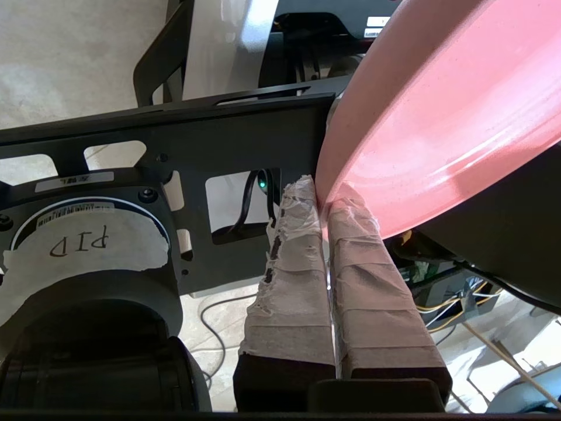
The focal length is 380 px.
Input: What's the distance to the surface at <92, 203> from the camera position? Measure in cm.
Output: 21cm
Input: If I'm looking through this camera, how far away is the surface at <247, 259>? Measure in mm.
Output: 301mm
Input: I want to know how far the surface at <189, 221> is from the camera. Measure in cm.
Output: 27cm
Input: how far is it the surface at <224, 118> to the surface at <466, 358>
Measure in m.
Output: 2.21m
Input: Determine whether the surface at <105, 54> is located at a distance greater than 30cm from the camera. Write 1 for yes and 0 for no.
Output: 1
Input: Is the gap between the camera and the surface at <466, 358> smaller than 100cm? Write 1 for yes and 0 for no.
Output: 0
